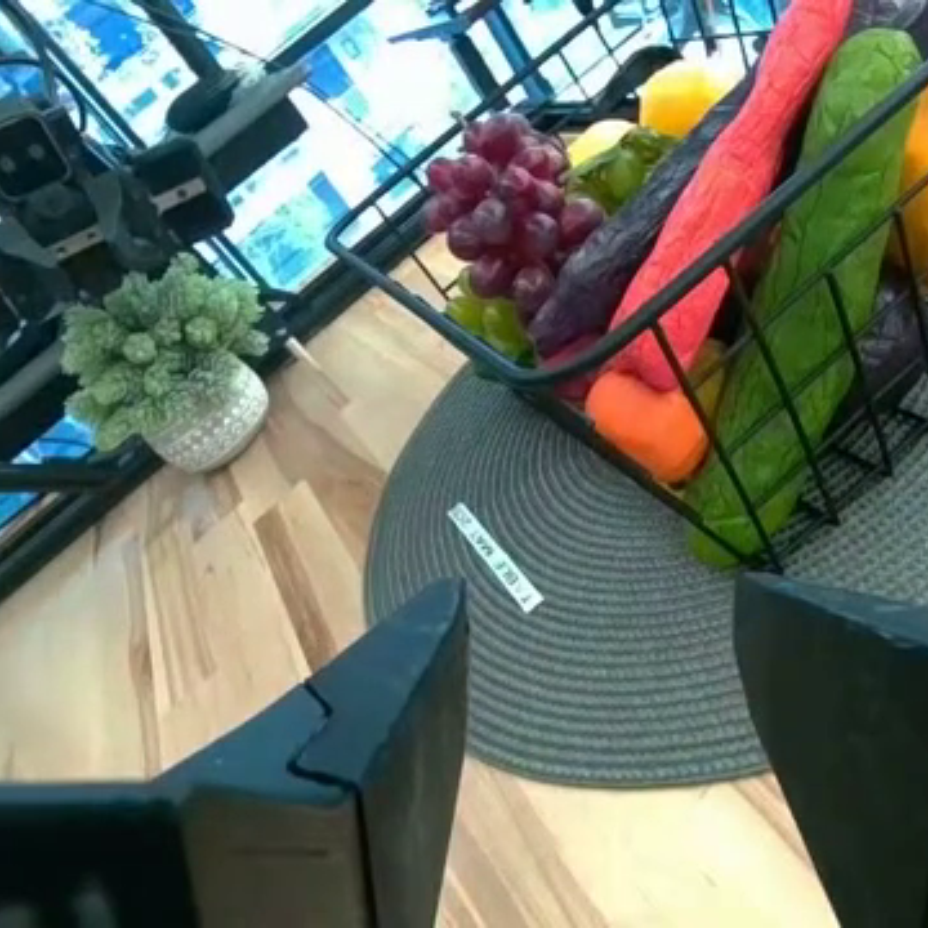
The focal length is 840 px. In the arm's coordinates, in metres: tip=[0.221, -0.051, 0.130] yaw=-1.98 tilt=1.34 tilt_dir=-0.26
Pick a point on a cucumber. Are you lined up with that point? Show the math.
Cucumber: pixel (810, 284)
Spot straight below the gripper: below the picture
Error right in the picture ≈ 0.048 m
Error up in the picture ≈ 0.142 m
Picture right, in the arm's axes = (cos(yaw), sin(yaw)) = (cos(-1.98), sin(-1.98)) = (-0.398, -0.917)
Picture up, in the arm's axes = (-sin(yaw), cos(yaw)) = (0.917, -0.398)
Move = error right * picture right + error up * picture up = 0.048 * (-0.398, -0.917) + 0.142 * (0.917, -0.398) = (0.111, -0.101) m
New position = tip + move = (0.221, -0.051) + (0.111, -0.101) = (0.332, -0.152) m
Length of the move = sqrt(0.111^2 + (-0.101)^2) = 0.150 m
Lined up (within 0.02 m)? 0.150 >= 0.02, so no
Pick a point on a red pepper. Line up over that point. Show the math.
Red pepper: pixel (720, 179)
Spot straight below the gripper: below the picture
Error right in the picture ≈ 0.040 m
Error up in the picture ≈ 0.170 m
Picture right, in the arm's axes = (cos(yaw), sin(yaw)) = (cos(-1.98), sin(-1.98)) = (-0.398, -0.917)
Picture up, in the arm's axes = (-sin(yaw), cos(yaw)) = (0.917, -0.398)
Move = error right * picture right + error up * picture up = 0.040 * (-0.398, -0.917) + 0.170 * (0.917, -0.398) = (0.140, -0.104) m
New position = tip + move = (0.221, -0.051) + (0.140, -0.104) = (0.361, -0.155) m
Length of the move = sqrt(0.140^2 + (-0.104)^2) = 0.174 m
Lined up already (within 0.02 m)? 0.174 >= 0.02, so no
